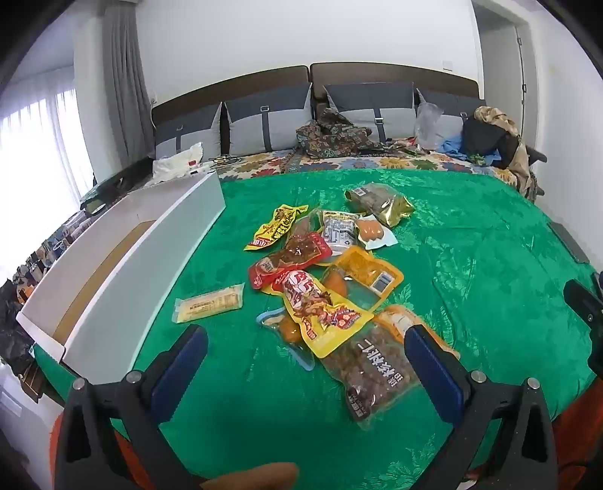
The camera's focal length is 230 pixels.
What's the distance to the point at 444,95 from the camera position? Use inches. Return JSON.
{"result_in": 40.1}

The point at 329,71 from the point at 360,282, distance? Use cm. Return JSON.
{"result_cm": 148.6}

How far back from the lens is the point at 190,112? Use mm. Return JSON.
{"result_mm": 1292}

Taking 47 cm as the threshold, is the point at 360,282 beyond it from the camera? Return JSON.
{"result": false}

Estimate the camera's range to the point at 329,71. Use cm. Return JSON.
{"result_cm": 112.3}

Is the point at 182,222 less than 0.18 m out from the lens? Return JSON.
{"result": false}

